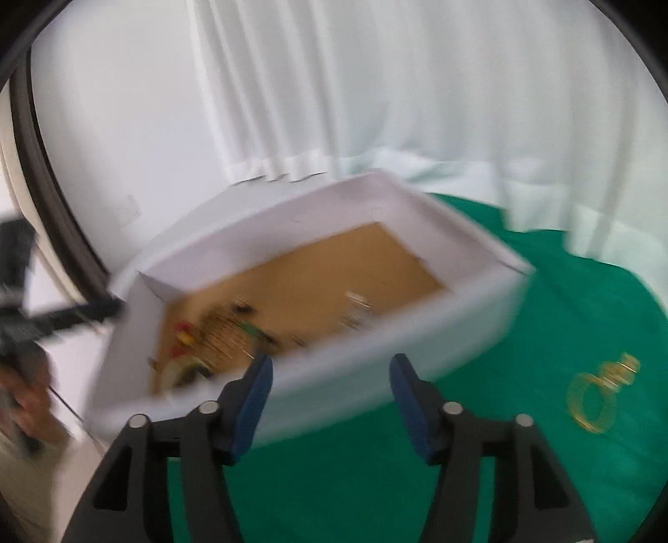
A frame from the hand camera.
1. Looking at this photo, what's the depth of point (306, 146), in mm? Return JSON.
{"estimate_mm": 712}
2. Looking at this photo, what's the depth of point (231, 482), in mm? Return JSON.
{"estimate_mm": 188}
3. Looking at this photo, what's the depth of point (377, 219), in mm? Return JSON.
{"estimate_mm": 460}
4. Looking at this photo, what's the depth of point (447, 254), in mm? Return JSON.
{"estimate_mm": 290}
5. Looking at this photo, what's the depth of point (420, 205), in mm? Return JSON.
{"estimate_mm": 310}
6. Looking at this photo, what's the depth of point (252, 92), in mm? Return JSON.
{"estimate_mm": 623}
